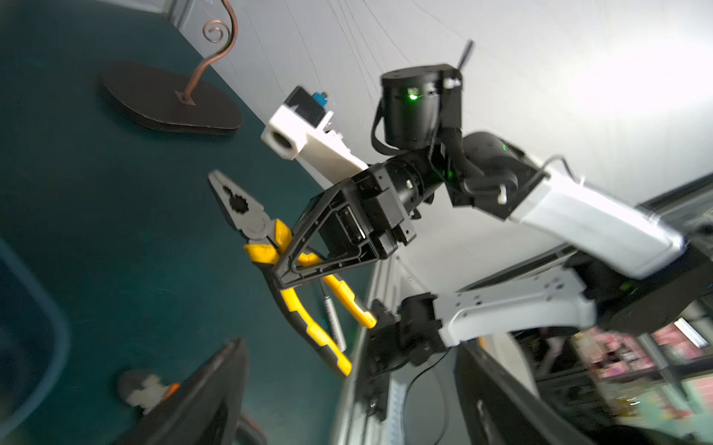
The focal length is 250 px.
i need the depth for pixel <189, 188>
37.7cm
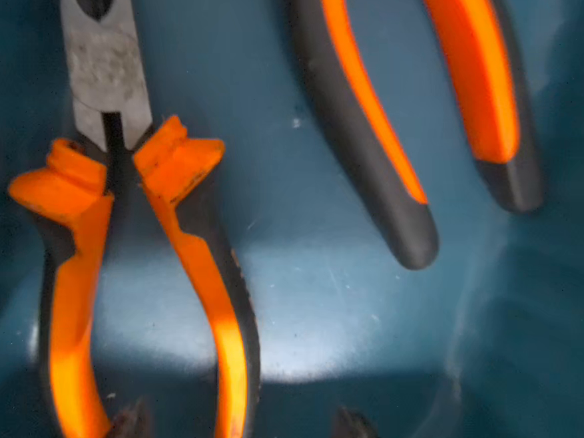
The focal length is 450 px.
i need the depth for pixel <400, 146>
12.3cm
